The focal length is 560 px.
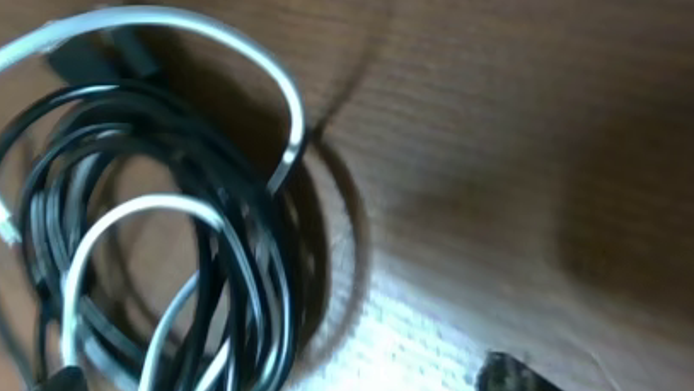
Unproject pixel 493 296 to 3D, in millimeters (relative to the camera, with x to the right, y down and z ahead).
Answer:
(33, 23, 131)

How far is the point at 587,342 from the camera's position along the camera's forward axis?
123 millimetres

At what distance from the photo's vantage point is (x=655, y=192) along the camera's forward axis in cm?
11.8

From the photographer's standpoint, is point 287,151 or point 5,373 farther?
point 5,373

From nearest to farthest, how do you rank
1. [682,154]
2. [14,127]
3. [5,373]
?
[682,154], [14,127], [5,373]

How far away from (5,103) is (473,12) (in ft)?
0.575

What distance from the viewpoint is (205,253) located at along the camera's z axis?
143mm

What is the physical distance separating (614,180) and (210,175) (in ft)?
0.301

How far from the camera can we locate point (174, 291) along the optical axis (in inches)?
6.66

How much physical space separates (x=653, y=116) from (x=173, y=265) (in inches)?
5.16

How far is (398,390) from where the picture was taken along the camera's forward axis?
140 millimetres

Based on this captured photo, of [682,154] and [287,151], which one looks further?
[287,151]

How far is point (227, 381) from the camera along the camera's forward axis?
0.135 meters

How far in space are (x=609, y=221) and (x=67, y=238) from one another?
6.00 inches

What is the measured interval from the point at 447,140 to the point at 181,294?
0.086 m

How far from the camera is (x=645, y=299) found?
0.391ft

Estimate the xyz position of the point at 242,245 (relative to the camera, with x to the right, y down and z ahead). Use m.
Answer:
(-0.026, 0.012, 0.136)

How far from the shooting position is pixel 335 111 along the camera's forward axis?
0.476 feet

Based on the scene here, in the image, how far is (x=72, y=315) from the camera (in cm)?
16.4

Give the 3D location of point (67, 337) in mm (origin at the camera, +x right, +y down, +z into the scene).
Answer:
(-89, 45, 165)

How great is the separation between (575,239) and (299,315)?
6.8 cm

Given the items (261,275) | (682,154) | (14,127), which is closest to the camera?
(682,154)

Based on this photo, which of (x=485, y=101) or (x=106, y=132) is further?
(x=106, y=132)
